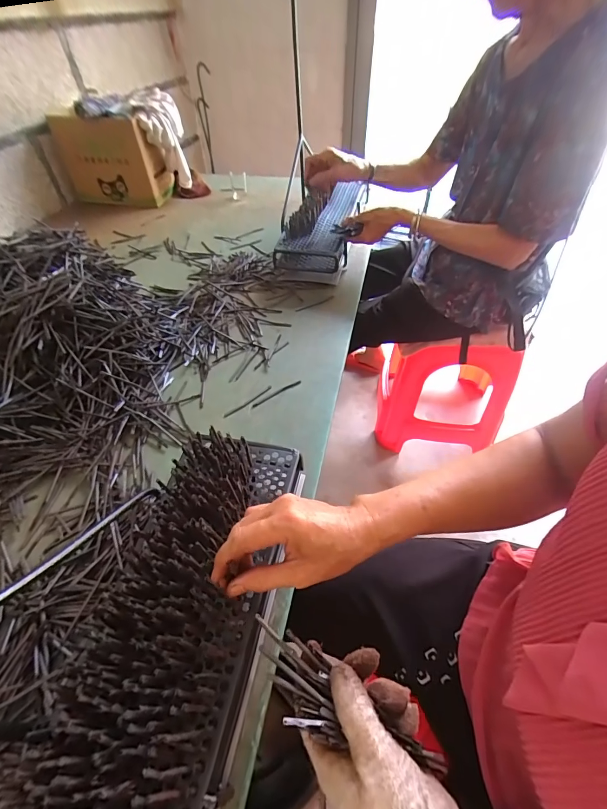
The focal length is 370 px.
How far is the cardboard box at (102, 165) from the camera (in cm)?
118.0
